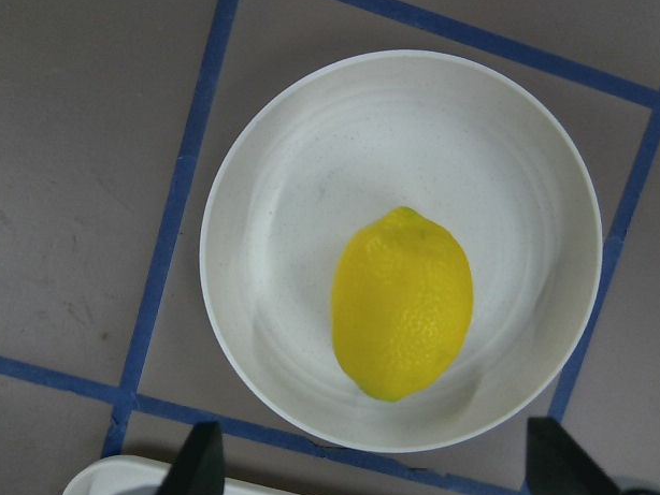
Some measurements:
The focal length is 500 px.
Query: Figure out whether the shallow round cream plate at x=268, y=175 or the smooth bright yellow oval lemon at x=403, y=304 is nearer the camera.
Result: smooth bright yellow oval lemon
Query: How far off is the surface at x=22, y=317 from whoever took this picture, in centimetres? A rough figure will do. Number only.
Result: 27
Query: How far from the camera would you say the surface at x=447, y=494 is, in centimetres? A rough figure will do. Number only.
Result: 29
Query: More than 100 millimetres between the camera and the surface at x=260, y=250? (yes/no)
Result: yes
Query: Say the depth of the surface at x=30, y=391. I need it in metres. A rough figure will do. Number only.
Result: 0.27
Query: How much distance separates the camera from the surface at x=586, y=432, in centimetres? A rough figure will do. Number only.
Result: 29
